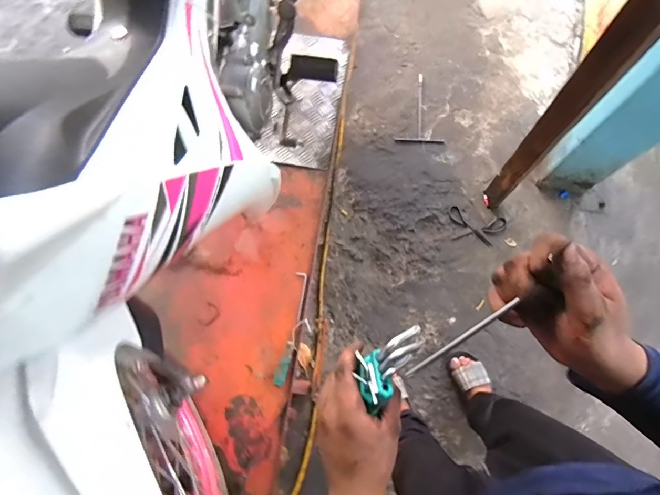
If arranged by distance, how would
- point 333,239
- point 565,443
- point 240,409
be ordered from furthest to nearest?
point 333,239
point 240,409
point 565,443

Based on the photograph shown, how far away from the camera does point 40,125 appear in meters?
0.407

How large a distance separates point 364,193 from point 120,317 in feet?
3.534

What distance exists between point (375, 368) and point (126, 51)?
1.764 feet

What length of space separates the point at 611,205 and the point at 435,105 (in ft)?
2.558

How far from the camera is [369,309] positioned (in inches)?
52.77

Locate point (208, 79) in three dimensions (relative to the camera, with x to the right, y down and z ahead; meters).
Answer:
(-0.190, -0.270, 0.629)

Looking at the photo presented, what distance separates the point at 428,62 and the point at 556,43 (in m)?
0.547

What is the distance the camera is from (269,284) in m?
0.996

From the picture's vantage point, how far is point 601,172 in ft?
3.998

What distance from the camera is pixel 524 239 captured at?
4.331ft

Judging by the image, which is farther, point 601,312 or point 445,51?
point 445,51

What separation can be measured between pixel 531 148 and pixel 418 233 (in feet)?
1.676

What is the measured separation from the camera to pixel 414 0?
5.271ft

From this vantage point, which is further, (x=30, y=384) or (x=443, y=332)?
(x=443, y=332)

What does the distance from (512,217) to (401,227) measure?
1.358ft

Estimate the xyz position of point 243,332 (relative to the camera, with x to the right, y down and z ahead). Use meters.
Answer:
(-0.210, 0.214, 0.976)

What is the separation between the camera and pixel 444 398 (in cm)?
124.7

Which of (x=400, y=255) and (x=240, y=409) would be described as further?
(x=400, y=255)

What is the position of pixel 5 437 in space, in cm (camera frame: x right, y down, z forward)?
(-27.4, 16.3, 35.5)

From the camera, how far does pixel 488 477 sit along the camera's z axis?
0.501m

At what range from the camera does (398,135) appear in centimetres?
144.0

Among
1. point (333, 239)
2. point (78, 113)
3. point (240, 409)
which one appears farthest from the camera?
point (333, 239)
